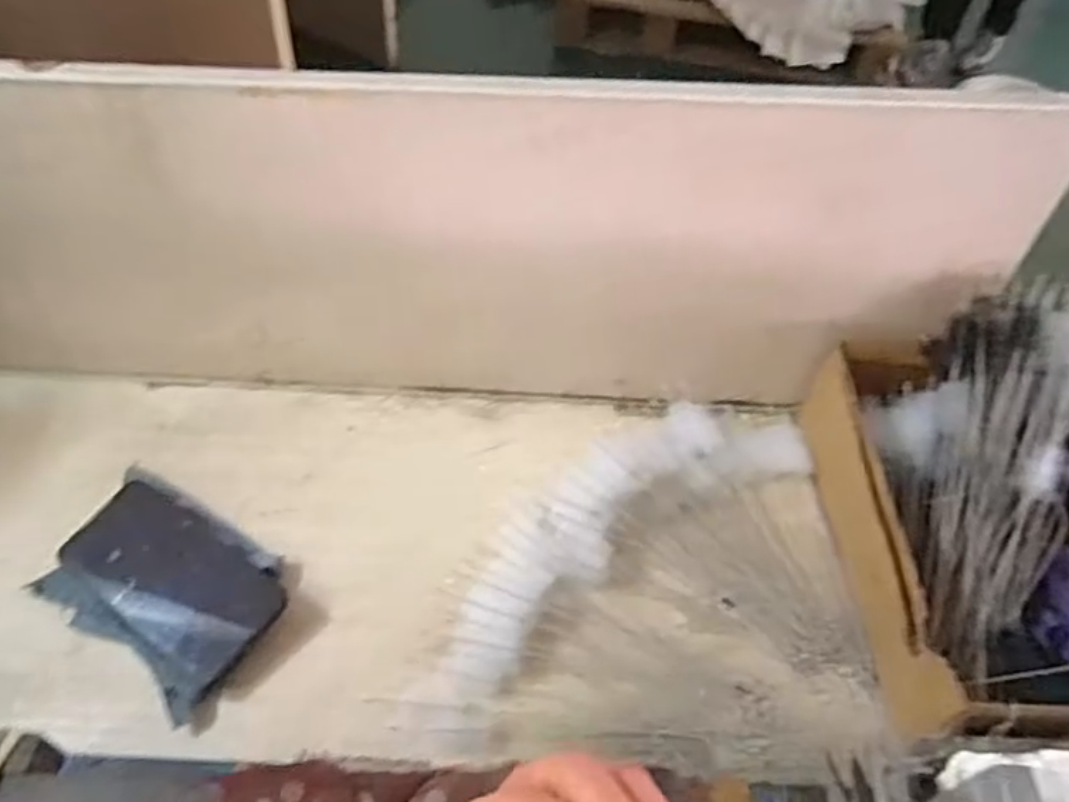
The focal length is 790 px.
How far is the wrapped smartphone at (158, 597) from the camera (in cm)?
54.1
